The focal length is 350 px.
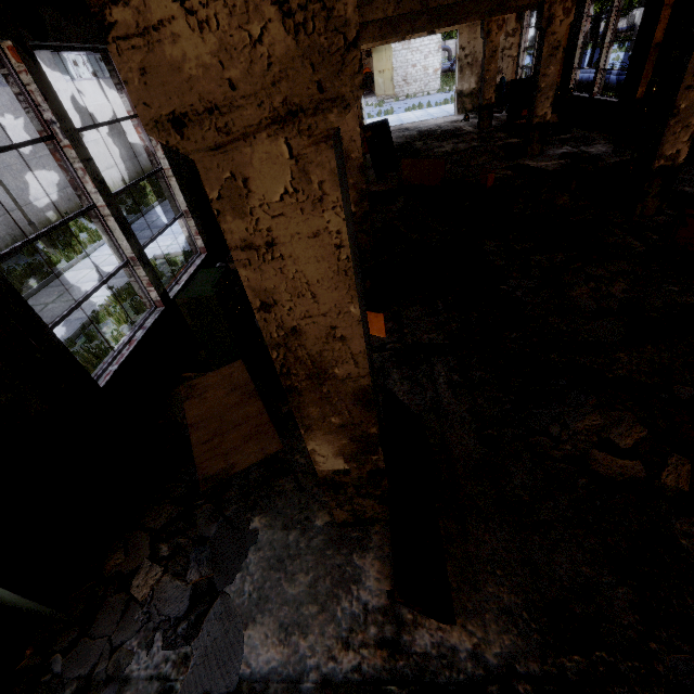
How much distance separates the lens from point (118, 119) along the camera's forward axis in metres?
5.02

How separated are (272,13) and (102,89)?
966 inches

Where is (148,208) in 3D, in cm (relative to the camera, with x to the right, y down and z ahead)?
(-854, -593, 1489)

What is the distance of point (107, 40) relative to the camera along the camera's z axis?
1138mm

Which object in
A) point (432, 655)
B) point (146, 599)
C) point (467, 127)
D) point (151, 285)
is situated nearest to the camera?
point (432, 655)

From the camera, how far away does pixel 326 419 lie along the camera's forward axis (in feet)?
7.70

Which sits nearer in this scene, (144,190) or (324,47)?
(324,47)

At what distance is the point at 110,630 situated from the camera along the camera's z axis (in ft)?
9.99

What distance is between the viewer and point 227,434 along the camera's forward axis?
3.51 metres

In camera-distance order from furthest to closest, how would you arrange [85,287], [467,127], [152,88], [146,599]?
[467,127] > [85,287] > [146,599] > [152,88]

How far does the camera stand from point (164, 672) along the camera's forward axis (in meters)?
2.77

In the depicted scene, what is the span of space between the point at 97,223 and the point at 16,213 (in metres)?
13.0

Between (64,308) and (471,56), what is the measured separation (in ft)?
75.7

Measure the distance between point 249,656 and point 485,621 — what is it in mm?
1878

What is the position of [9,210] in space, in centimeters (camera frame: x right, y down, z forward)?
(-1254, -505, 1288)

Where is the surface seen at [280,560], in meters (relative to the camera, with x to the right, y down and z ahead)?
(-0.63, 2.01, 3.28)

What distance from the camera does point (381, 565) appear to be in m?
3.11

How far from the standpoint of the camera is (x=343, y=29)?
1104 millimetres

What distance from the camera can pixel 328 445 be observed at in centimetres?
254

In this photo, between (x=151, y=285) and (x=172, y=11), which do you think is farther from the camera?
(x=151, y=285)

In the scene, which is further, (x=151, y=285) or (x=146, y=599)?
(x=151, y=285)

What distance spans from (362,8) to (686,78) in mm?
5518

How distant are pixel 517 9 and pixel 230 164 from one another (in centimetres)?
1945
